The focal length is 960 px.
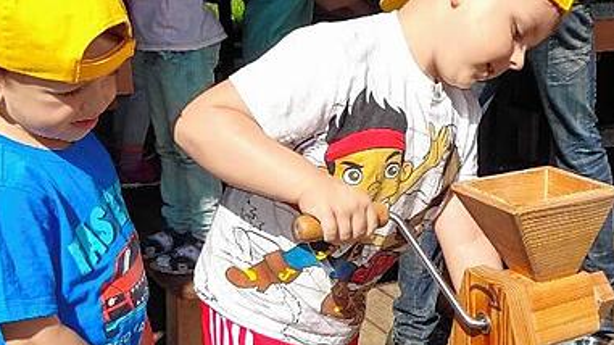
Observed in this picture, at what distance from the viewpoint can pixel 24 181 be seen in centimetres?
130

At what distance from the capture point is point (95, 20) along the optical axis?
1.24 m

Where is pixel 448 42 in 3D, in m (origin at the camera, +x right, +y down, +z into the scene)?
(0.21, -0.19, 1.42)

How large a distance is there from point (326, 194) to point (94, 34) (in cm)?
35

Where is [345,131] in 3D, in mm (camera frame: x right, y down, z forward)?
(60, -63, 1481)

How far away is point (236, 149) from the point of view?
1.34 m

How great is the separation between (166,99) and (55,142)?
2.07 m

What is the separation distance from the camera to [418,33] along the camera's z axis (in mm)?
1493

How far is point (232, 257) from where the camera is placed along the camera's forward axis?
5.22 ft

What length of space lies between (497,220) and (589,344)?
0.48 metres

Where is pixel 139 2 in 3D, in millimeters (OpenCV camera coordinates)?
(-560, -571, 3317)

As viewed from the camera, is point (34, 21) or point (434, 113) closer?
point (34, 21)

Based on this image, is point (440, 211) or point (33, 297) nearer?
point (33, 297)

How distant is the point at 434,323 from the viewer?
284cm

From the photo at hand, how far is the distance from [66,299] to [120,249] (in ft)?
0.40

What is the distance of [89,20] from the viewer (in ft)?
4.04

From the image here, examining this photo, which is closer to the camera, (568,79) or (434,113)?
(434,113)

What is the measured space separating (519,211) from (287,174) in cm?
32

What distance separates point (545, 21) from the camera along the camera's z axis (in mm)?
1342

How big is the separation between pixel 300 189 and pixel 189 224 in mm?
2179

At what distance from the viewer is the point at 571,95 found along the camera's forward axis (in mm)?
2915

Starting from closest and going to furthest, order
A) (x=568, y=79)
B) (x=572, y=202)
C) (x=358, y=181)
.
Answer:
(x=572, y=202) < (x=358, y=181) < (x=568, y=79)

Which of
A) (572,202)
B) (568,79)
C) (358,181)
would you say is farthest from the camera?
(568,79)
